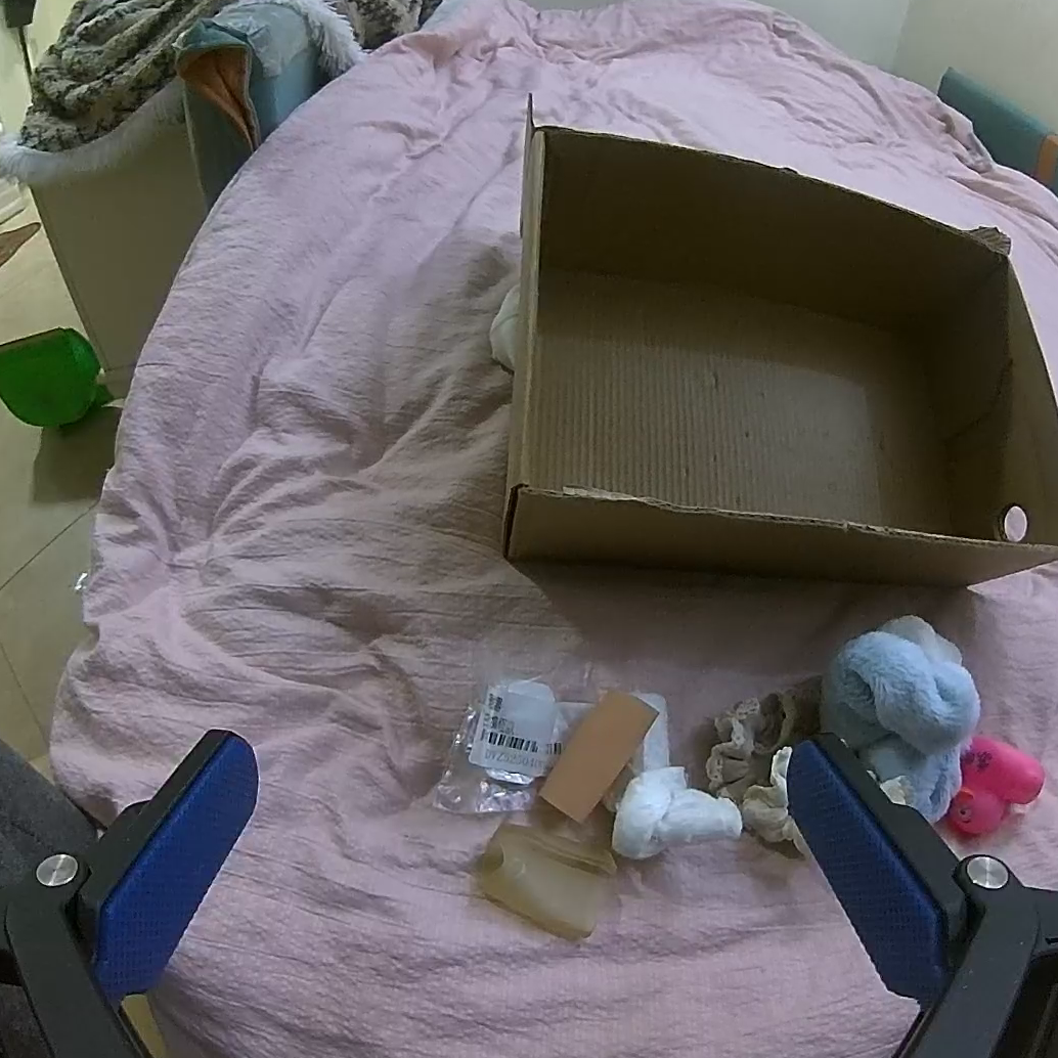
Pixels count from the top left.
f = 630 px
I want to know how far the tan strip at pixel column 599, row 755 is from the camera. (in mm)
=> Somewhere near 222 millimetres.
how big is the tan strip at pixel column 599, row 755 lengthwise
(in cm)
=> I'd say 5 centimetres.
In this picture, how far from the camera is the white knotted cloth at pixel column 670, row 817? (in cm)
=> Its depth is about 20 centimetres.
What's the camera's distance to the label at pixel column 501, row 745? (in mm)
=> 223 millimetres from the camera.
